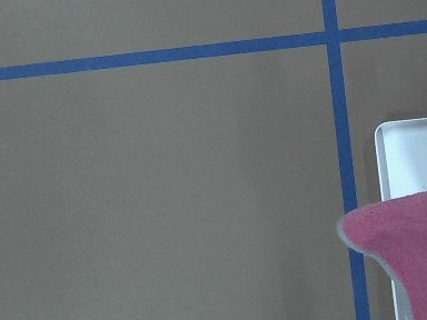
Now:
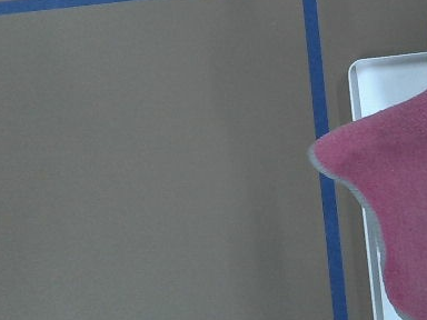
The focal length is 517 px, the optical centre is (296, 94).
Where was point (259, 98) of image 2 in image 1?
[287, 158]
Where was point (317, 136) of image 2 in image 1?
[344, 199]
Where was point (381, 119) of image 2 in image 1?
[409, 206]
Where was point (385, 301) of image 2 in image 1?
out of view
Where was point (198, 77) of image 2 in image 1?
[227, 137]
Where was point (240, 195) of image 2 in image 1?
[269, 254]
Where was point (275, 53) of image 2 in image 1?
[302, 114]
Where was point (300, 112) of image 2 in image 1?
[327, 173]
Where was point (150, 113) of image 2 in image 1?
[180, 173]
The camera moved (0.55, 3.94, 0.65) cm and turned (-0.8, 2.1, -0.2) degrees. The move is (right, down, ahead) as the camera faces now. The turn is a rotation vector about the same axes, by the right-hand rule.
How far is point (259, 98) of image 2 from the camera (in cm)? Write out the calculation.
Same point in image 1: (287, 158)
Lens distortion: small
Without the rotation = (287, 158) rotated by (0.8, -2.1, 0.2) degrees = (268, 151)
Parallax in y = 151 - 98 = 53 px
Pixels from centre = 151 - 94 = 57 px
Depth = (focal length * move down - pixels from centre * move ahead) / parallax = (517 * 3.94 - 57 * 0.65) / 53 = (2036.98 - 37.05) / 53 = 1999.93 / 53 = 37.7 cm
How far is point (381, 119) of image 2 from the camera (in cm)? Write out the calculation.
Same point in image 1: (409, 206)
Lens distortion: small
Without the rotation = (409, 206) rotated by (0.8, -2.1, 0.2) degrees = (389, 198)
Parallax in y = 198 - 119 = 79 px
Pixels from centre = 198 - 94 = 104 px
Depth = (focal length * move down - pixels from centre * move ahead) / parallax = (517 * 3.94 - 104 * 0.65) / 79 = (2036.98 - 67.6) / 79 = 1969.38 / 79 = 24.9 cm
